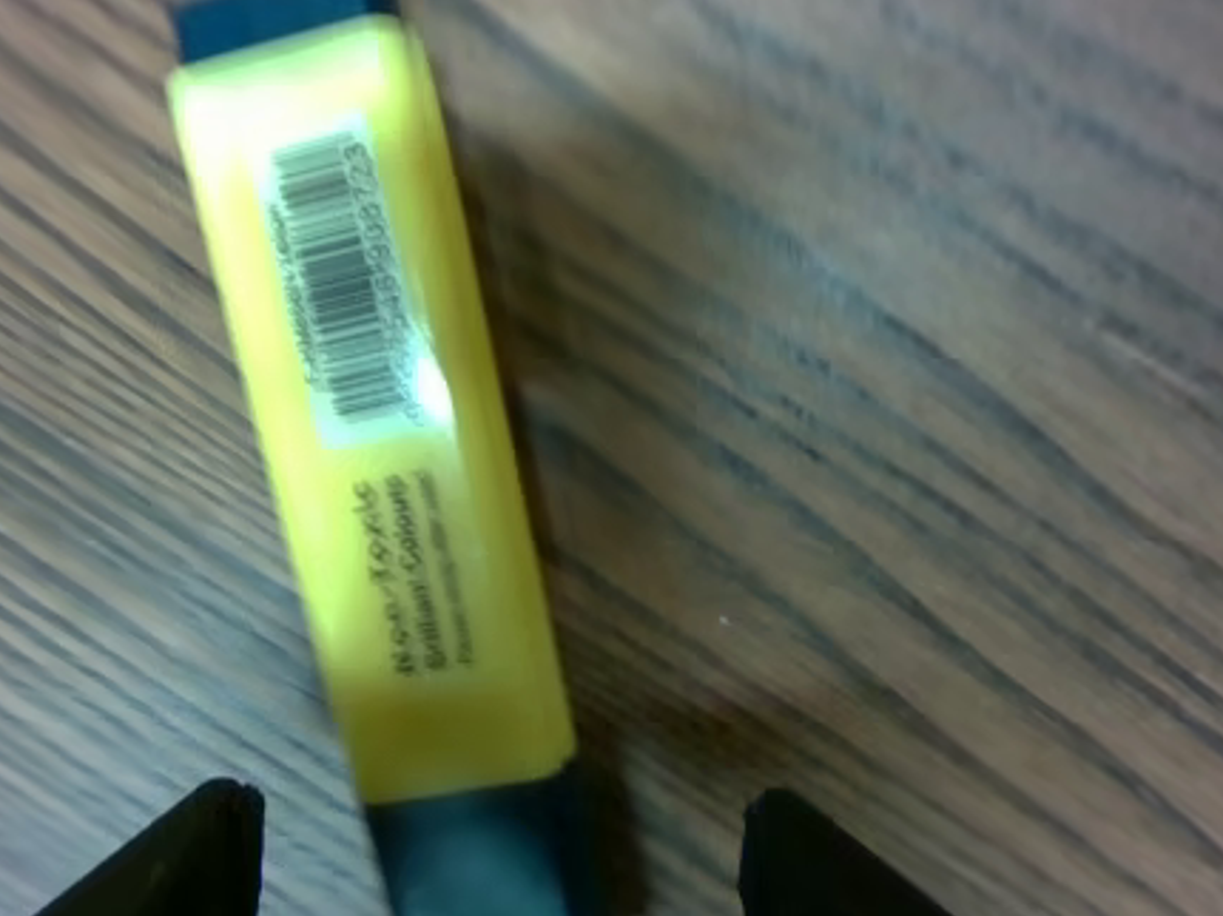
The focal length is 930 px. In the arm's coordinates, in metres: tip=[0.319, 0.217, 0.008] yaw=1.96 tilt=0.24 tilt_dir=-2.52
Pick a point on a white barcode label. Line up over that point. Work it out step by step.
White barcode label: at (359, 345)
Where the gripper would land: (504, 841)
Gap right in the image: about -0.014 m
Gap up in the image: about 0.050 m
Image right, in the arm's axes = (cos(yaw), sin(yaw)) = (cos(1.96), sin(1.96)) = (-0.379, 0.925)
Image up, in the arm's axes = (-sin(yaw), cos(yaw)) = (-0.925, -0.379)
Move = gap right * image right + gap up * image up = -0.014 * (-0.379, 0.925) + 0.050 * (-0.925, -0.379) = (-0.041, -0.032) m
New position = tip + move = (0.319, 0.217) + (-0.041, -0.032) = (0.278, 0.185) m
Length of the move = sqrt((-0.041)^2 + (-0.032)^2) = 0.052 m
Already lined up (within 0.02 m)? 0.052 >= 0.02, so no
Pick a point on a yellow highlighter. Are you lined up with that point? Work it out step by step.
Yellow highlighter: at (308, 123)
Where the gripper would land: (504, 841)
Gap right in the image: about -0.018 m
Gap up in the image: about 0.070 m
Image right, in the arm's axes = (cos(yaw), sin(yaw)) = (cos(1.96), sin(1.96)) = (-0.379, 0.925)
Image up, in the arm's axes = (-sin(yaw), cos(yaw)) = (-0.925, -0.379)
Move = gap right * image right + gap up * image up = -0.018 * (-0.379, 0.925) + 0.070 * (-0.925, -0.379) = (-0.058, -0.043) m
New position = tip + move = (0.319, 0.217) + (-0.058, -0.043) = (0.261, 0.174) m
Length of the move = sqrt((-0.058)^2 + (-0.043)^2) = 0.072 m
Lined up (within 0.02 m)? 0.072 >= 0.02, so no
